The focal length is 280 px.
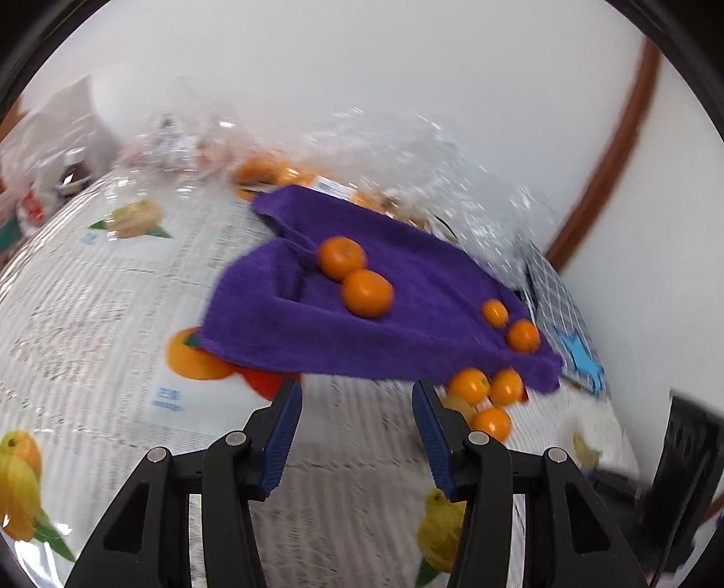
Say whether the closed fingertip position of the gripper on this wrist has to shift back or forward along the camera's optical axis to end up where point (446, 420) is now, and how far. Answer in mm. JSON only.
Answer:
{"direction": "back", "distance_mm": 45}

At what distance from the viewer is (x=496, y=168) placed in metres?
0.484

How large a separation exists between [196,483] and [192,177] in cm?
27.4

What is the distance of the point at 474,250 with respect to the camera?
0.394m

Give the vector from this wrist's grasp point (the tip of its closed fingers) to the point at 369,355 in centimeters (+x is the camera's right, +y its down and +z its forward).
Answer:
(0.8, -0.8, 4.4)

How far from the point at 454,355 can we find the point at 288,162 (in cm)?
34.4

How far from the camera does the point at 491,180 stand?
0.352 metres

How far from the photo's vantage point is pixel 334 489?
0.119 meters

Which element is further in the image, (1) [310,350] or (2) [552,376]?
(2) [552,376]

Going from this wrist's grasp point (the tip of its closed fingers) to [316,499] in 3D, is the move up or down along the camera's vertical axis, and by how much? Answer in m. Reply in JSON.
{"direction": "down", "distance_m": 0.054}

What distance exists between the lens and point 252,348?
0.477 ft

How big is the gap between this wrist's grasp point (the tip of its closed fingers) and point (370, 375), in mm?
55

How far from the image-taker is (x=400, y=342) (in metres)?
0.176

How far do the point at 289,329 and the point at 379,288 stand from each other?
0.088 meters

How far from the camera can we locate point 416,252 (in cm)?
36.1

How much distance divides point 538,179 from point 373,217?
1.628 ft

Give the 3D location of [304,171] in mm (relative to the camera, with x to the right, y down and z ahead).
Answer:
(-76, -204, 358)

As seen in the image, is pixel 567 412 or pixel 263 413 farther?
pixel 567 412

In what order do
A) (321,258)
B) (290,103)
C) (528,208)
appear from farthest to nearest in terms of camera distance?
(290,103), (528,208), (321,258)

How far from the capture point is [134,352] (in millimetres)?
117

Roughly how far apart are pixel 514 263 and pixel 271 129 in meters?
0.463

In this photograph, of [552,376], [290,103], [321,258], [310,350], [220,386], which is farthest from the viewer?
[290,103]

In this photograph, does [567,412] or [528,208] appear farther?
[528,208]

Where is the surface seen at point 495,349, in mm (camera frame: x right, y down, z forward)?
(117, 30, 213)

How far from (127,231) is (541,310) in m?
0.558

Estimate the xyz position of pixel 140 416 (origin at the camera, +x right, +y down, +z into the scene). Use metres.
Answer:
(-0.105, 0.050, 0.097)

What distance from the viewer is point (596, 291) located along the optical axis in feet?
1.732
